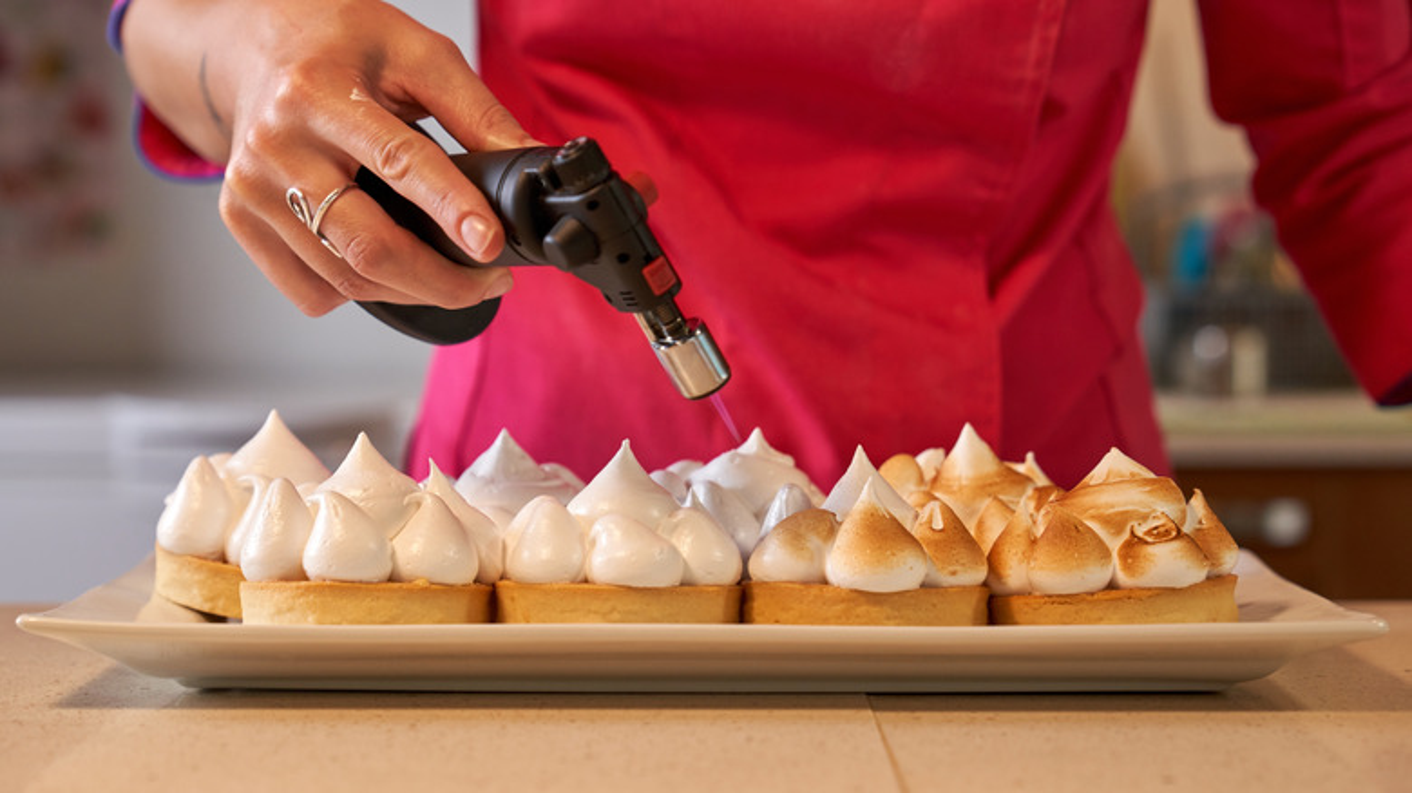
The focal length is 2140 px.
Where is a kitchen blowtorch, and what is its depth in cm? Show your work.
Location: (563, 239)
Edge pixels: (361, 171), (730, 370)
Size in pixels = sqrt((730 - 361)**2 + (370 - 171)**2) = 419 px
Real size ~ 13.1 cm
Distance = focal length * real size / size in pixels = 2140 * 13.1 / 419 = 66.9 cm
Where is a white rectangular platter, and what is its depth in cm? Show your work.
Location: (701, 652)
Edge pixels: (28, 630), (1385, 630)
Size in pixels = 1385 - 28 = 1357 px
Real size ~ 41.1 cm
Distance = focal length * real size / size in pixels = 2140 * 41.1 / 1357 = 64.8 cm
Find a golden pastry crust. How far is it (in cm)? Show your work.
Location: (614, 603)
Edge pixels: (496, 601), (739, 605)
Size in pixels = sqrt((739 - 496)**2 + (605 - 601)**2) = 243 px
Real size ~ 7.7 cm
Distance = focal length * real size / size in pixels = 2140 * 7.7 / 243 = 67.8 cm
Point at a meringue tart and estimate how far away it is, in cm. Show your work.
Location: (364, 603)
Edge pixels: (241, 601), (491, 603)
Size in pixels = sqrt((491 - 241)**2 + (603 - 601)**2) = 250 px
Real size ~ 7.9 cm
Distance = focal length * real size / size in pixels = 2140 * 7.9 / 250 = 67.6 cm
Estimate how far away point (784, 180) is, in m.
0.898
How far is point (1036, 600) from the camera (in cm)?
68.2
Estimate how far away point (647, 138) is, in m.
0.885
